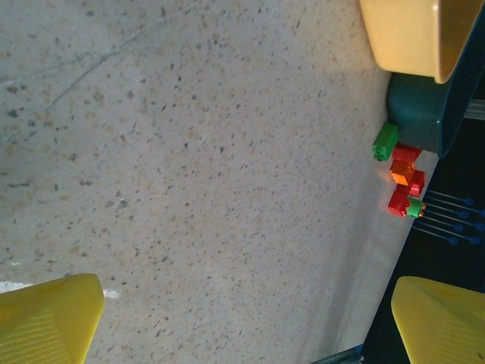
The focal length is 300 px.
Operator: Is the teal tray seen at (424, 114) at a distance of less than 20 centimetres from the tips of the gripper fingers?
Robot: Nope.
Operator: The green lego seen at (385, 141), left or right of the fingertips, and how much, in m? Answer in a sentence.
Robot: The horizontal offset in the image from the tool tip to the green lego seen at (385, 141) is 0.175 metres right.
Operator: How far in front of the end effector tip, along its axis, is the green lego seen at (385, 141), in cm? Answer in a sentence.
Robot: Moving straight along its axis, the tool tip reaches the level of the green lego seen at (385, 141) after 29.1 centimetres.
